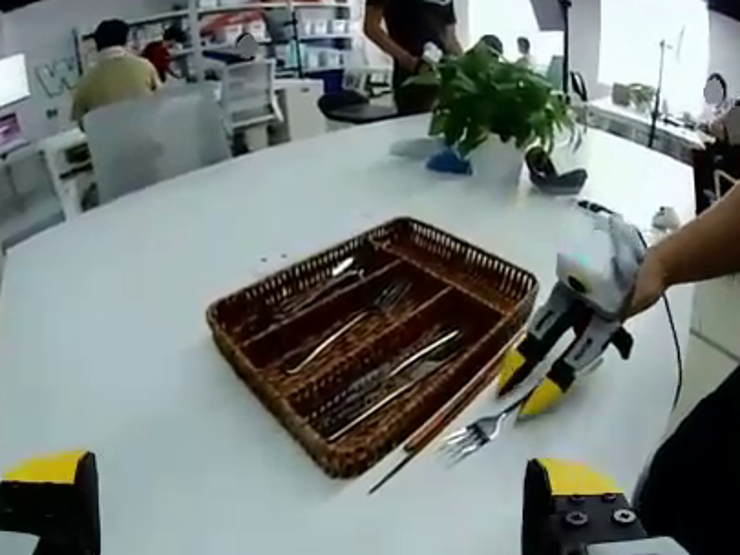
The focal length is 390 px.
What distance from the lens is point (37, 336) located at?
39.9 centimetres

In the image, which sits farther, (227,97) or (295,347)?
(227,97)

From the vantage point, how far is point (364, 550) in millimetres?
251

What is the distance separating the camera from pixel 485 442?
0.34 meters

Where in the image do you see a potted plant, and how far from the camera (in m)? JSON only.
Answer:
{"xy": [499, 103], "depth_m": 0.727}

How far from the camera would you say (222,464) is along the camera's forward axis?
0.30 m

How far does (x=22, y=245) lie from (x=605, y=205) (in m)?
1.42

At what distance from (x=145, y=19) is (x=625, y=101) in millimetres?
5433

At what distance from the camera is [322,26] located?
4.55 m

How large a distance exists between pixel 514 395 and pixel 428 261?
259 mm

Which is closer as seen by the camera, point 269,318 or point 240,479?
point 240,479

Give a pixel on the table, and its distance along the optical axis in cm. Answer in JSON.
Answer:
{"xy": [130, 404], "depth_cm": 34.2}

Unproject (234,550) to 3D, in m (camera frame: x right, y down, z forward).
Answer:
(-0.100, 0.221, 0.239)

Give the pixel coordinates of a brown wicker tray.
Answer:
(256, 331)

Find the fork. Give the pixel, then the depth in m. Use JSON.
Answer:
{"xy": [485, 431], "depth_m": 0.348}

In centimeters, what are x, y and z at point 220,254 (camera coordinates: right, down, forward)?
(-24.8, -3.8, 60.8)

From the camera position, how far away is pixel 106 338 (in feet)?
1.37

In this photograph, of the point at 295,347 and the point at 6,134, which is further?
the point at 6,134

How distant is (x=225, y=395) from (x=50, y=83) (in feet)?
15.94

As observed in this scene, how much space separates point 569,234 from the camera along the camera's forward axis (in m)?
0.69

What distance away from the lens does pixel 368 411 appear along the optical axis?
1.186 ft
